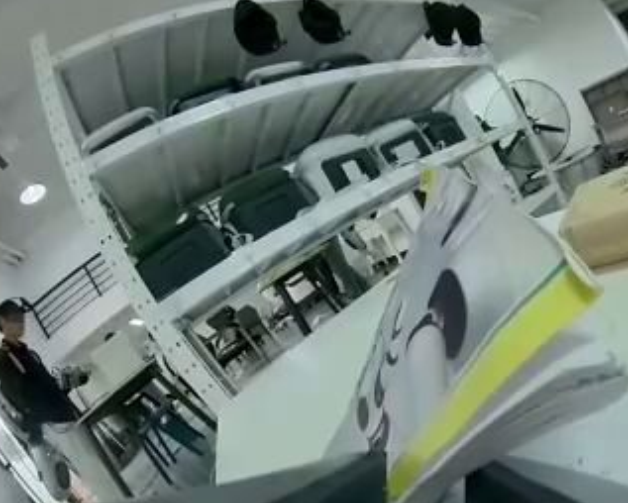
The picture puts the point at column 367, row 30 at a depth of 144.7 centimetres.
The 3D distance between the point at column 321, row 145 and the point at column 337, row 187 comes to 17.5 centimetres.
Measured from the camera, the farther of the point at column 329, row 131 and the point at column 337, row 187 is the point at column 329, row 131.
The picture puts the point at column 250, row 402 at a depth of 51.3 centimetres.
